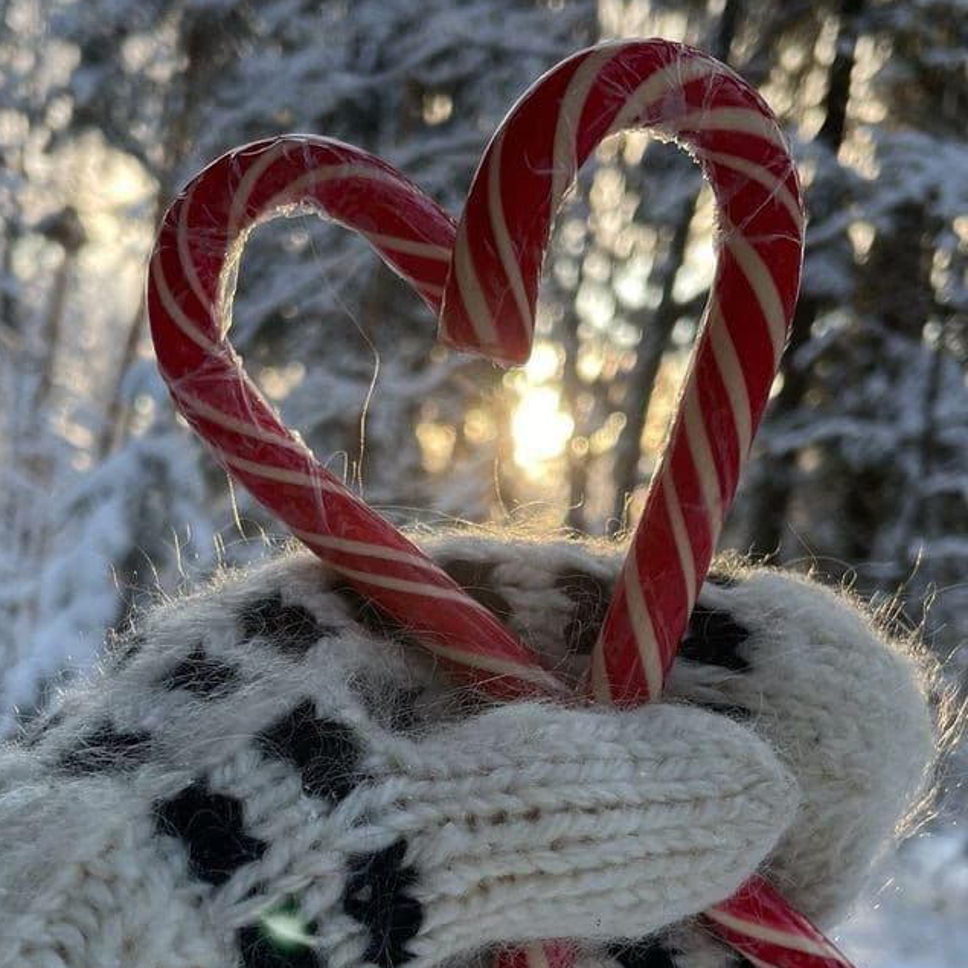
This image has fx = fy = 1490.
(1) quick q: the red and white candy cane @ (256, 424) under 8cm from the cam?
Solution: no
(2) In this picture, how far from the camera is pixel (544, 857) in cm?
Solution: around 17.1cm
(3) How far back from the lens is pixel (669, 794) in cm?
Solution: around 17.4cm
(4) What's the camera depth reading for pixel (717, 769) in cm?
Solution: around 17.5cm
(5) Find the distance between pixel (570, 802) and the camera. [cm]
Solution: around 17.2cm
